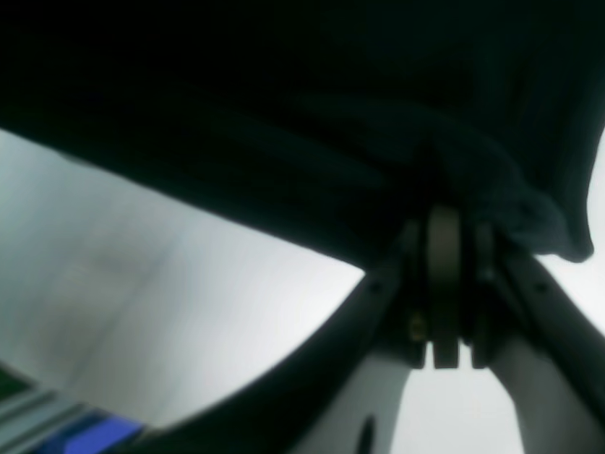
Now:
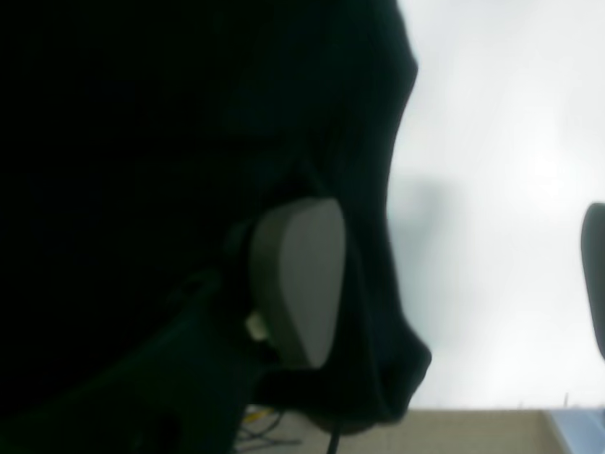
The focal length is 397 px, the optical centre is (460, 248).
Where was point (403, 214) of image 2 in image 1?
hidden
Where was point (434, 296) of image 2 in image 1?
[447, 429]
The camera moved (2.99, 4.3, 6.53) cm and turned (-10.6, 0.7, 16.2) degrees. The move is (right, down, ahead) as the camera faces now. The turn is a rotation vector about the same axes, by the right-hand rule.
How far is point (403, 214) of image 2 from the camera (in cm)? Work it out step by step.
Match in image 1: hidden, so can't triangulate
Depth by eye ≈ 20.7 cm
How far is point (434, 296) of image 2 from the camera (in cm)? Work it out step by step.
Match in image 1: (447, 429)
Lens distortion: small
Without the rotation = (447, 429) rotated by (10.6, -0.7, -16.2) degrees = (481, 345)
Shift in y = 345 - 296 = 49 px
Pixels from centre = 345 - 248 = 97 px
Depth = (focal length · move down - pixels from centre · move ahead) / shift = (397 · 4.3 - 97 · 6.53) / 49 = (1707.1 - 633.41) / 49 = 1073.69 / 49 = 21.9 cm
